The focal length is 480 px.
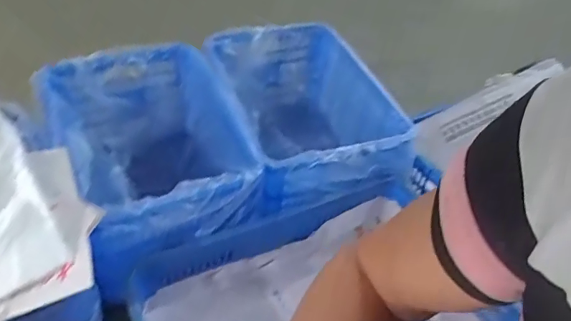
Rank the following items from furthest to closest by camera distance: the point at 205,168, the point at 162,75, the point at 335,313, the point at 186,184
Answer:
the point at 162,75, the point at 205,168, the point at 186,184, the point at 335,313

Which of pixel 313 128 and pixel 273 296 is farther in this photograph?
pixel 313 128

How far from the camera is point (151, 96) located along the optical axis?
1204 millimetres

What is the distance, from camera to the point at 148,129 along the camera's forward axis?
1.241 meters

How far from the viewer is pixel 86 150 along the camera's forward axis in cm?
104.6

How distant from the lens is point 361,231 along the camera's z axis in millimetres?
994

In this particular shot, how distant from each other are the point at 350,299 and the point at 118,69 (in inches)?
36.57

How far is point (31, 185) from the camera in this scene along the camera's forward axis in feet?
2.294

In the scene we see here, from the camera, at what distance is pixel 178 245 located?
861 mm

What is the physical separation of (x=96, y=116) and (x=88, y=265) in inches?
22.95

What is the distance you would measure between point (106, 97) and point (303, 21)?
52.6cm

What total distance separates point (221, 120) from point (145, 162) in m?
0.222

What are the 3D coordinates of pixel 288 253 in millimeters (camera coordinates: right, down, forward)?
(5, 186, 957)

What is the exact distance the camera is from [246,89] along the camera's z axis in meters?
1.263

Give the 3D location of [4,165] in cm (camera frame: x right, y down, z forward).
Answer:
(-40.0, 0.8, 68.1)

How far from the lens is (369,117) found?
3.772 ft

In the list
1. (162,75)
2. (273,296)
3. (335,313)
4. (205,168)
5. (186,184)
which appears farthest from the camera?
(162,75)

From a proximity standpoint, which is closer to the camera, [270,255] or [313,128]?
[270,255]

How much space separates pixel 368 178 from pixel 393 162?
0.061m

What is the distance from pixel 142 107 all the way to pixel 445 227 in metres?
1.027

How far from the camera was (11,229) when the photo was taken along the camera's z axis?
678 millimetres

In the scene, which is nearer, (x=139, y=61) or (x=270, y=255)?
(x=270, y=255)

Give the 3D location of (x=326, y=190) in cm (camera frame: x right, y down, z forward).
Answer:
(8.1, 5.9, 95.1)
